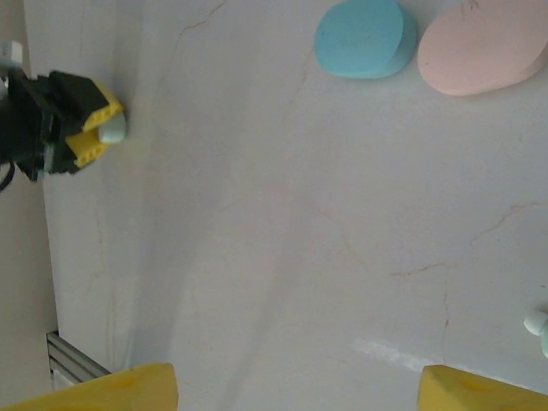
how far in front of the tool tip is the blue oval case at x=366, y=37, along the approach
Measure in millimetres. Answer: 175
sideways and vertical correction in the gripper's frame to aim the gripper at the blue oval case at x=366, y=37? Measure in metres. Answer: 0.038 right; 0.076 up
